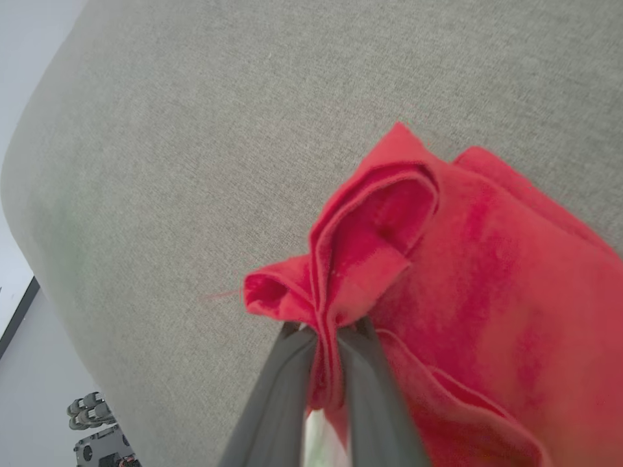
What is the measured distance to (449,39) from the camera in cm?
16.8

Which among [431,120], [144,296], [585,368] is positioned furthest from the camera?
[144,296]

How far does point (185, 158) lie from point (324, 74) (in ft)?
0.366

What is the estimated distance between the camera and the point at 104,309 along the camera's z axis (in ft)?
0.810

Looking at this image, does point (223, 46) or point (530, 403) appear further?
point (223, 46)

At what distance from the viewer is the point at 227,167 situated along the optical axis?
0.683 ft

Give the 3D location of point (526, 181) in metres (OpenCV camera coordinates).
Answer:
(0.091, -0.022, 0.130)

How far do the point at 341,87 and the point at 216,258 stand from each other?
127mm

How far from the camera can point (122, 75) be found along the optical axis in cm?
29.8

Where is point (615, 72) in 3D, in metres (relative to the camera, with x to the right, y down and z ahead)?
(0.137, -0.073, 0.132)

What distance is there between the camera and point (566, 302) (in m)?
0.108

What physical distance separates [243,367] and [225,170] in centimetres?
12.0

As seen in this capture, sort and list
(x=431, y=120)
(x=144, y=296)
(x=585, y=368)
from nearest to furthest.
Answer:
(x=585, y=368) → (x=431, y=120) → (x=144, y=296)

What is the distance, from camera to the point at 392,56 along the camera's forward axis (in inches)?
7.03

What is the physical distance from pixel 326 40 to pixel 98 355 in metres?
0.282

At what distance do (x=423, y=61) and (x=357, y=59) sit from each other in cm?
4.0

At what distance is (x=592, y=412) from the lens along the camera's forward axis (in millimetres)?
101

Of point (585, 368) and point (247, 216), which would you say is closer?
point (585, 368)

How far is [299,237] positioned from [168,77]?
0.194 meters

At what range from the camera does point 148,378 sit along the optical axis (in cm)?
21.4

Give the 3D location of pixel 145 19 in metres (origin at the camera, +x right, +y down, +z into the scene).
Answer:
(-0.163, -0.210, 0.309)

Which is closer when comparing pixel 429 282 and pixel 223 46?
pixel 429 282

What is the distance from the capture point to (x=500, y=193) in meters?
0.121
